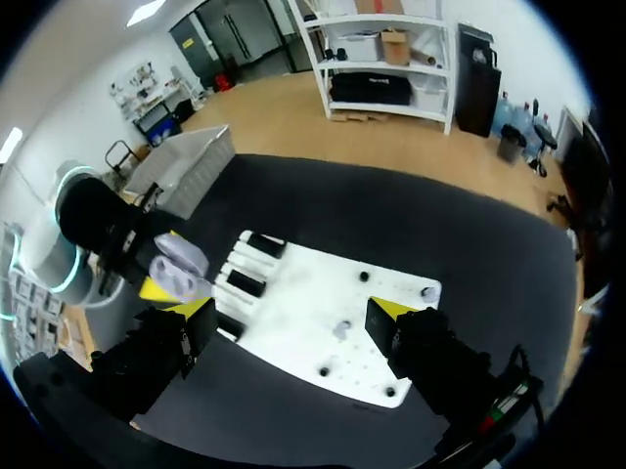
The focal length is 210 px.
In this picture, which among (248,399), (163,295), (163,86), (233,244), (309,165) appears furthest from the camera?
(163,86)

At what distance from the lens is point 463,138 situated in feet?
4.070

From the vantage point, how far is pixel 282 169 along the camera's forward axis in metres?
0.396

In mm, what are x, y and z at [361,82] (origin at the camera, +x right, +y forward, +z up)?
(547, 1441, 1293)

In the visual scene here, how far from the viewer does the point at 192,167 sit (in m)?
0.370

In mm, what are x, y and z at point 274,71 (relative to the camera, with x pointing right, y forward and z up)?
(-474, 3062, 2950)

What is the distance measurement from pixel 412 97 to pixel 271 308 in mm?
1917

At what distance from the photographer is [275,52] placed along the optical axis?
8.804ft

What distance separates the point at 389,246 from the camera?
0.840 feet

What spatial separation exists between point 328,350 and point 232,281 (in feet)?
0.484

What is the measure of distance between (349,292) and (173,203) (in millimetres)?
354

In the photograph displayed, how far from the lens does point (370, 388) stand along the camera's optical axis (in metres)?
0.167

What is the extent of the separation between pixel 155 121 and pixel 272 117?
2.418 meters

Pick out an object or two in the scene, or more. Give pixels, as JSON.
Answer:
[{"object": "grey bin", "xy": [190, 156]}]

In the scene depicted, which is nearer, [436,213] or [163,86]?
[436,213]

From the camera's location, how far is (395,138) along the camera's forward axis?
1.426 m

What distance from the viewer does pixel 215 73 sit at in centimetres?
315.7

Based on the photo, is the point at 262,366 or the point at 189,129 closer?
the point at 262,366
